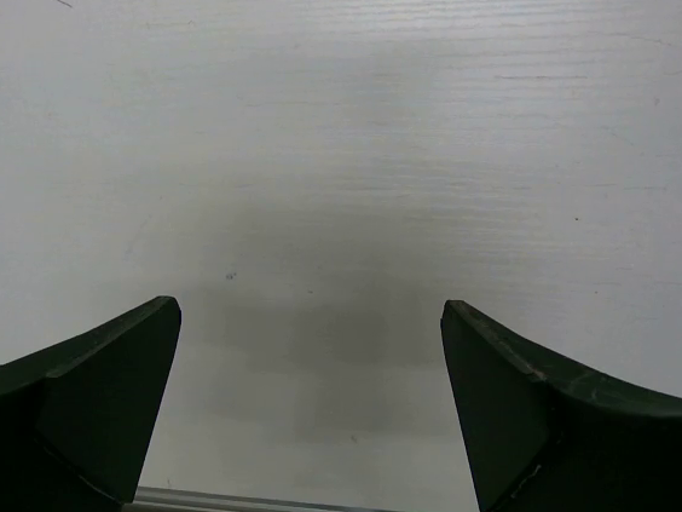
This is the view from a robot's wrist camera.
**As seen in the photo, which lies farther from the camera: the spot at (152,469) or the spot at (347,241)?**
the spot at (152,469)

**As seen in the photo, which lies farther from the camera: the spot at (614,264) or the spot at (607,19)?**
the spot at (614,264)

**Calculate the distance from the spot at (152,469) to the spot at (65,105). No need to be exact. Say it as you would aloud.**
twenty centimetres

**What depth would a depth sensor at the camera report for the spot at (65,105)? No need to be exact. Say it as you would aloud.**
twenty-one centimetres

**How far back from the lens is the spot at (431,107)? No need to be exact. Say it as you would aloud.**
nineteen centimetres

